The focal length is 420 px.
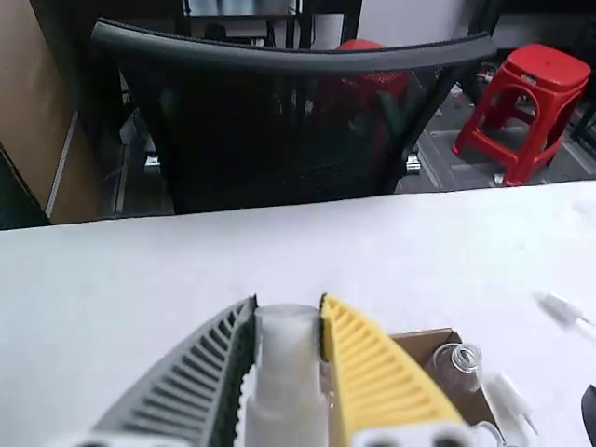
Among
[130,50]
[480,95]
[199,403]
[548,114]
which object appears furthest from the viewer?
[480,95]

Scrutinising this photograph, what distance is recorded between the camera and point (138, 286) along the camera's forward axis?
0.493 metres

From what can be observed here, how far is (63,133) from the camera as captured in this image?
149.9 centimetres

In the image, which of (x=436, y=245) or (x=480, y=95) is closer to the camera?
(x=436, y=245)

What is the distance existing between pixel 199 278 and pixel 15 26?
118.3 centimetres

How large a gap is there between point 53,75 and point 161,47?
4.058ft

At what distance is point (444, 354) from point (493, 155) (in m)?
1.713

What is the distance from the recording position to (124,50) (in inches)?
18.97

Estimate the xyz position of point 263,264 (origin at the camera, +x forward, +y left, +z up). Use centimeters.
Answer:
(52.6, 4.5, -4.9)

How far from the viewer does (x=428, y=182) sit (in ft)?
5.852

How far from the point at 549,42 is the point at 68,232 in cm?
274.1

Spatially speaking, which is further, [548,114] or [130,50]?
[548,114]

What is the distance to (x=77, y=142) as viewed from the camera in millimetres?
1579

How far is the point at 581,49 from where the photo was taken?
87.14 inches

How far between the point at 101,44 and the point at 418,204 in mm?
454

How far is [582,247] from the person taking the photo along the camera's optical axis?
57.0cm

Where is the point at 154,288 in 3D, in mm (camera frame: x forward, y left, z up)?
(492, 169, -74)

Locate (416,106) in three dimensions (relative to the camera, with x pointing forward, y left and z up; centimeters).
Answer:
(68.2, -19.0, 19.1)

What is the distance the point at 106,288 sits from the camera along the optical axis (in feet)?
1.602

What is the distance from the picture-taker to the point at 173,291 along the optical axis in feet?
1.608

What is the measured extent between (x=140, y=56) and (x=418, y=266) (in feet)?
1.386

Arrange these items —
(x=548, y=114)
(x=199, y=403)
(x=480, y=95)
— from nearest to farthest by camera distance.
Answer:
(x=199, y=403)
(x=548, y=114)
(x=480, y=95)

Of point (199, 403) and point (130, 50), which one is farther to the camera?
point (130, 50)
